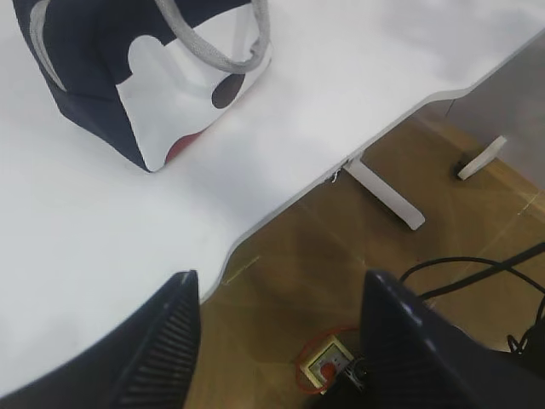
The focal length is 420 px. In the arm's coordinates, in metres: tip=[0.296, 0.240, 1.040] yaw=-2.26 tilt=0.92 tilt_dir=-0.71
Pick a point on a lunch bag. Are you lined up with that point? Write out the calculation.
Lunch bag: pixel (146, 77)
Going straight down, the gripper lands at: (265, 403)
Offset right in the picture: about -0.113 m
Offset up in the picture: about 0.247 m
Picture right, in the arm's axes = (cos(yaw), sin(yaw)) = (cos(-2.26), sin(-2.26)) = (-0.636, -0.772)
Picture up, in the arm's axes = (-sin(yaw), cos(yaw)) = (0.772, -0.636)
Move = offset right * picture right + offset up * picture up = -0.113 * (-0.636, -0.772) + 0.247 * (0.772, -0.636) = (0.263, -0.070) m
Target = tip + move = (0.296, 0.240) + (0.263, -0.070) = (0.559, 0.170) m
Distance to move = sqrt(0.263^2 + (-0.070)^2) = 0.272 m
Lined up (within 0.02 m)? 0.272 >= 0.02, so no
